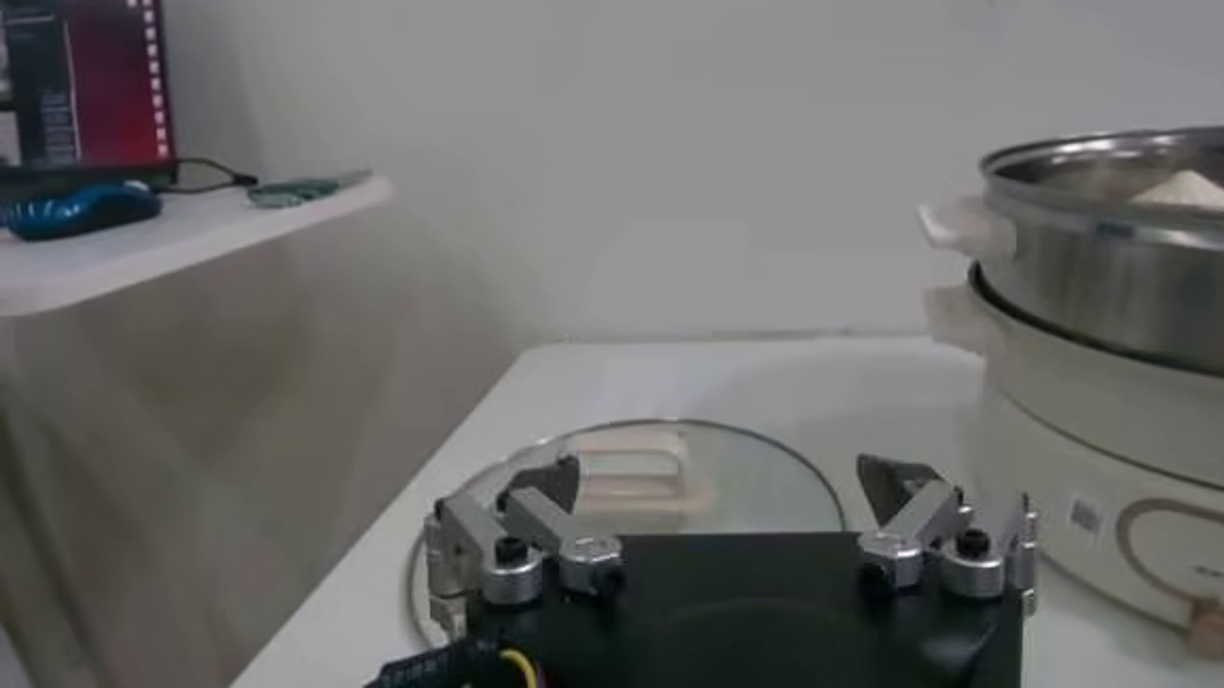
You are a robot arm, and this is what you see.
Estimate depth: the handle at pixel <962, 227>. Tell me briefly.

Approximately 382 millimetres.

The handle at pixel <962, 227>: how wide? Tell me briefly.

Somewhere near 48 millimetres.

